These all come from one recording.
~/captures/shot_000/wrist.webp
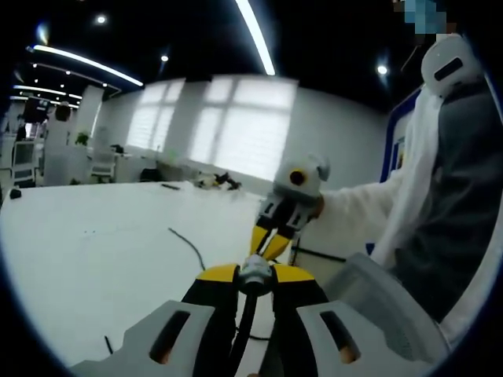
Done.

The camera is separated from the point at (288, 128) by 7.7 ft.
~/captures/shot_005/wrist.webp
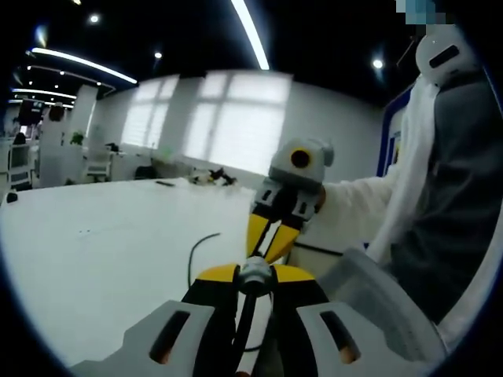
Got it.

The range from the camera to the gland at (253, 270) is 0.3 ft.
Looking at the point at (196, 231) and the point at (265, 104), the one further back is the point at (265, 104).
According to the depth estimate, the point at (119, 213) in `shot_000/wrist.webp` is 1.8 ft from the camera.
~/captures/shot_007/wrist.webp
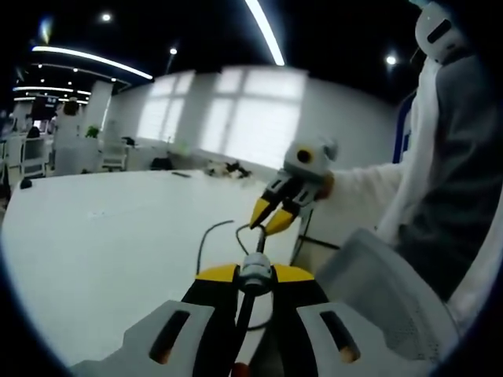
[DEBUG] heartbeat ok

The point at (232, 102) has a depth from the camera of 8.3 ft.
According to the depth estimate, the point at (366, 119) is 6.3 ft from the camera.
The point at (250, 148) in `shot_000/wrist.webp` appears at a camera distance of 8.2 ft.
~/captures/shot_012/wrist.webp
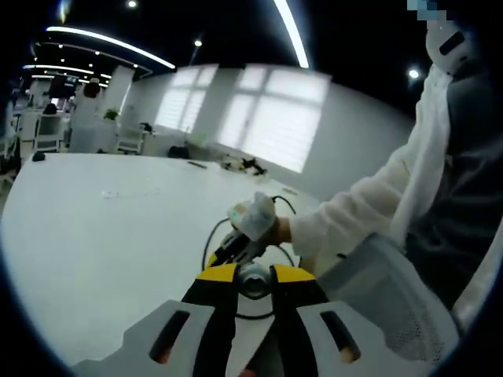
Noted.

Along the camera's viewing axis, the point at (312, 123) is 7.4 ft out.
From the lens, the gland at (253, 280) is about 0.3 ft away.
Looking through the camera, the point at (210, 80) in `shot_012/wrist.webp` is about 9.3 ft away.
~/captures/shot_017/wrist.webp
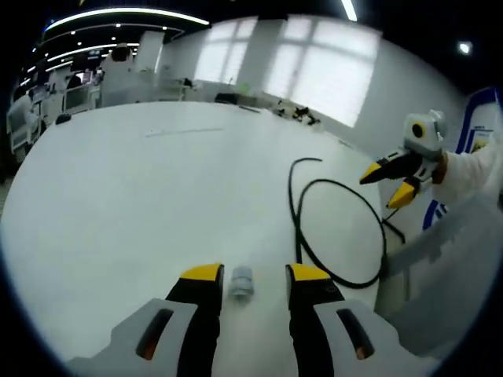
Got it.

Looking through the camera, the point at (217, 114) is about 2.5 ft away.
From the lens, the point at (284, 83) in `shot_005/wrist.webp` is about 7.3 ft away.
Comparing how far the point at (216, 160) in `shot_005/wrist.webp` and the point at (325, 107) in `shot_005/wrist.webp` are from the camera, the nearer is the point at (325, 107) in `shot_005/wrist.webp`.
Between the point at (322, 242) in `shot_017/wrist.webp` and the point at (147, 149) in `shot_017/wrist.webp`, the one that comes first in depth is the point at (322, 242) in `shot_017/wrist.webp`.
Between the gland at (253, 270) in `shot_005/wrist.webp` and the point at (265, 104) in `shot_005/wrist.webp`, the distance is 8.7 ft.
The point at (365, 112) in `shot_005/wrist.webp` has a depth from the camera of 6.5 ft.
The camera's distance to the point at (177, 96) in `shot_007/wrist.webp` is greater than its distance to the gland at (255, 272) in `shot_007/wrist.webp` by 9.1 ft.
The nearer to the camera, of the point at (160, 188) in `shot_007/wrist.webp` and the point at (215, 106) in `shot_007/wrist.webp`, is the point at (160, 188) in `shot_007/wrist.webp`.
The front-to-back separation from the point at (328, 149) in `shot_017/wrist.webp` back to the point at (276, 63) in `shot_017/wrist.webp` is 4.2 ft.
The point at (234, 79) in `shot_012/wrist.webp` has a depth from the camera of 8.7 ft.
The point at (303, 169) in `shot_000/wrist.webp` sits 0.8 ft from the camera.
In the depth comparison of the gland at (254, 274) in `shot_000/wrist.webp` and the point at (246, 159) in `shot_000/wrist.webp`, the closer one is the gland at (254, 274) in `shot_000/wrist.webp`.
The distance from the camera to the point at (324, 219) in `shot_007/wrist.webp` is 7.7 ft.
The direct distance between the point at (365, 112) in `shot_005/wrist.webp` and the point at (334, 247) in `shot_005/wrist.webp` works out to 7.4 ft.
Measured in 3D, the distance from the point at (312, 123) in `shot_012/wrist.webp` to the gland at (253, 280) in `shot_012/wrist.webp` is 8.4 ft.
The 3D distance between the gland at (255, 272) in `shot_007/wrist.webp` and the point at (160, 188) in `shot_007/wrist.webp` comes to 3.1 ft.
